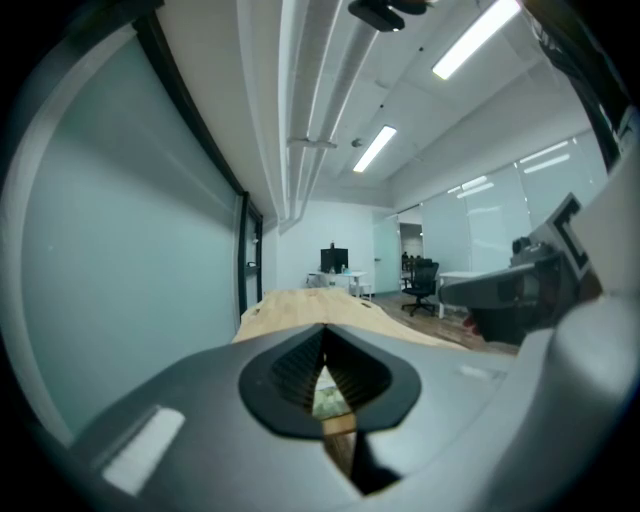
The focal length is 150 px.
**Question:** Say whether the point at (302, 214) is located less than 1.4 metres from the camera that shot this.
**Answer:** No.

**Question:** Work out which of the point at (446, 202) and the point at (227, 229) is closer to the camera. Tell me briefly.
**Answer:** It's the point at (227, 229).

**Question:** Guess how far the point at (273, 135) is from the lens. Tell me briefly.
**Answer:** Around 1.0 metres.

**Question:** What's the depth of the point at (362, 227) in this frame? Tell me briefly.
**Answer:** Looks like 4.1 metres.

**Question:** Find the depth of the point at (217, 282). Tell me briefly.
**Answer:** Its depth is about 1.1 metres.

